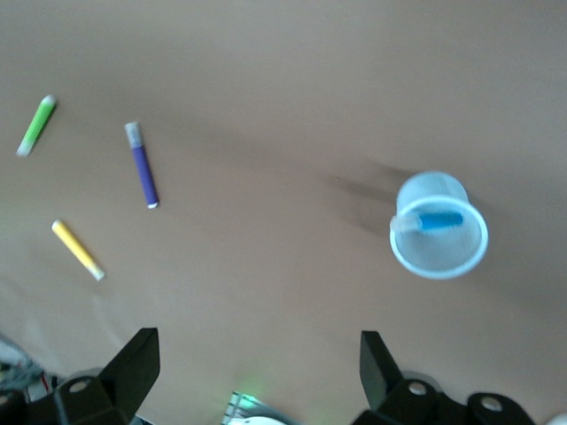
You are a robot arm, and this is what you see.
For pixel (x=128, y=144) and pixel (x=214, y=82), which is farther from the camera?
Pixel (x=128, y=144) is the more distant one.
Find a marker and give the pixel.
(x=439, y=220)
